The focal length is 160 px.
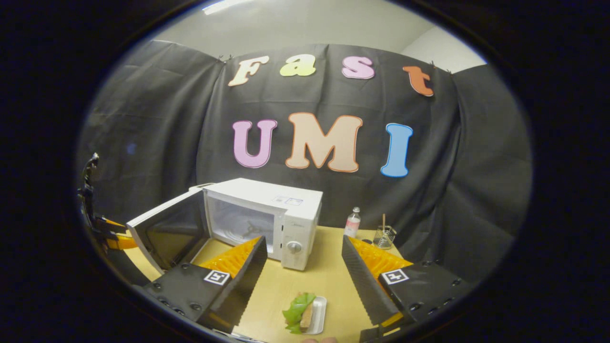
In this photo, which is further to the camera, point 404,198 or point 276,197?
point 404,198

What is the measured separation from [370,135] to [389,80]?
1.393 ft

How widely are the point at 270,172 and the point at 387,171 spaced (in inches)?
23.63

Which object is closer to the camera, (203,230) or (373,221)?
(203,230)

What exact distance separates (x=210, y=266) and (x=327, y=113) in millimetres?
774

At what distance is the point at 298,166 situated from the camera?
0.76 metres

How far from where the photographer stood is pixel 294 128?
73.7 cm

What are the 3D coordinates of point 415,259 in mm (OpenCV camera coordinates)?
(714, 635, 648)

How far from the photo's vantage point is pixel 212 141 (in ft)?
2.75

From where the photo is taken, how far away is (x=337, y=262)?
476mm

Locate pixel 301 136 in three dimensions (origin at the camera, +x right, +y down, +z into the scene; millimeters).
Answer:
(-23, -215, 734)

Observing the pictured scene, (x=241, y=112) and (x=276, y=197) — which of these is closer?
(x=276, y=197)

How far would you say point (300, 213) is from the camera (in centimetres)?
39.4

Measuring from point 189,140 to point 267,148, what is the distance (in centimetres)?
59.4

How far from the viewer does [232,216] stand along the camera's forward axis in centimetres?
60.0

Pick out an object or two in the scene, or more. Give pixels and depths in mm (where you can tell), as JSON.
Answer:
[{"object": "stick", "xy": [384, 236], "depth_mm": 562}, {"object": "small white dish", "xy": [318, 315]}, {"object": "white microwave", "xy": [291, 215], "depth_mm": 379}, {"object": "small bottle", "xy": [352, 222], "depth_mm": 604}]

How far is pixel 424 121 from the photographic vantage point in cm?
60.3

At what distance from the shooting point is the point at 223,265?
0.259 ft
